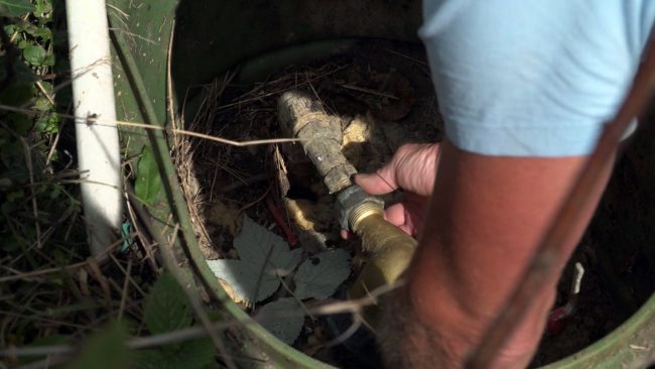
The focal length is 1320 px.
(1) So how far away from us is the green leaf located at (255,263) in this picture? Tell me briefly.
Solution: Roughly 1124 mm.
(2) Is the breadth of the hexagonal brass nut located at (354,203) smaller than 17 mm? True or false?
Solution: false
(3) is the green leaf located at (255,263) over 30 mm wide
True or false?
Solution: true
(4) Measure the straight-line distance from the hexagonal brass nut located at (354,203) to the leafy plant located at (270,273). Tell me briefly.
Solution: Approximately 104 mm.
